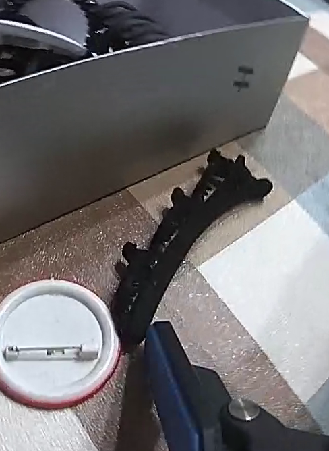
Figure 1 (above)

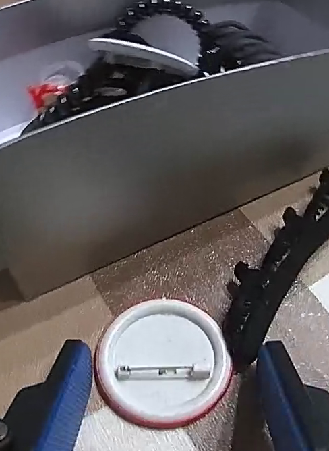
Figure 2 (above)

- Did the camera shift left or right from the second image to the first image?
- right
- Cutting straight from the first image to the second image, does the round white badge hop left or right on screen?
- right
